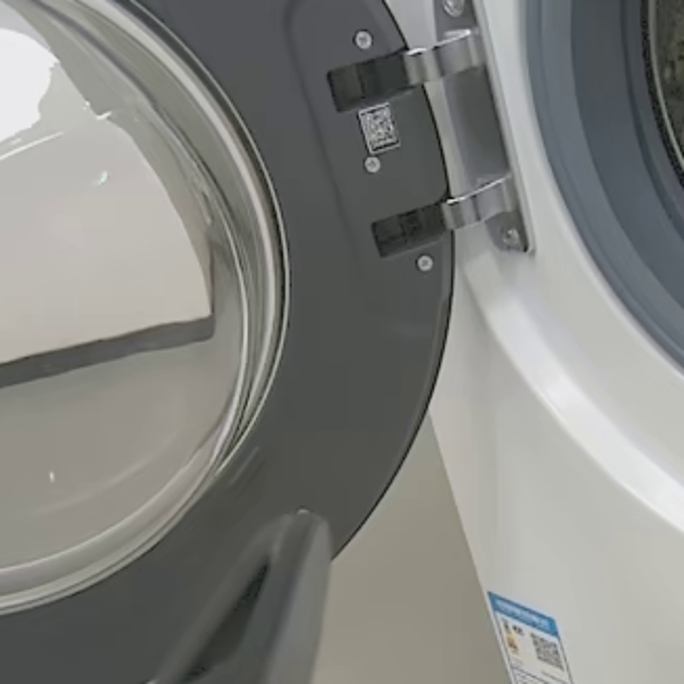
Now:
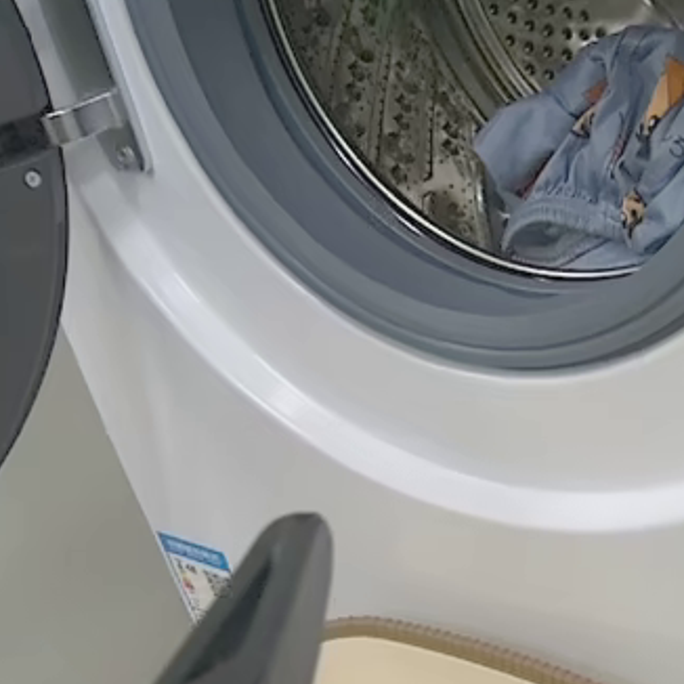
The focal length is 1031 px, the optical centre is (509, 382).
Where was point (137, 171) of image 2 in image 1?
[519, 251]
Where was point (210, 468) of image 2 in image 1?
[553, 537]
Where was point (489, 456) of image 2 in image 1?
out of view
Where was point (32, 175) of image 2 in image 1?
[425, 259]
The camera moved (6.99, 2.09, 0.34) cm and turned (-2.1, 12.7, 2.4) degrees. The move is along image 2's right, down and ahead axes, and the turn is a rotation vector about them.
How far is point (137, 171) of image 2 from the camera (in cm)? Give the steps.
Match in image 1: (519, 251)
Lens distortion: small
With the camera's turn undone = (519, 251) rotated by (2.1, -12.7, -2.4) degrees = (280, 213)
Disparity in x = 280 - 137 = 143 px
Pixels from centre = 280 - 509 = -229 px
Depth = (focal length · move right - pixels from centre · move ahead) / disparity = (1031 · 6.99 - (-229) · 0.34) / 143 = (7206.69 - (-77.86)) / 143 = 7284.55 / 143 = 50.9 cm
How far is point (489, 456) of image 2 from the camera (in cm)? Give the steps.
Match in image 1: out of view, so can't triangulate
Depth by eye ≈ 49.5 cm
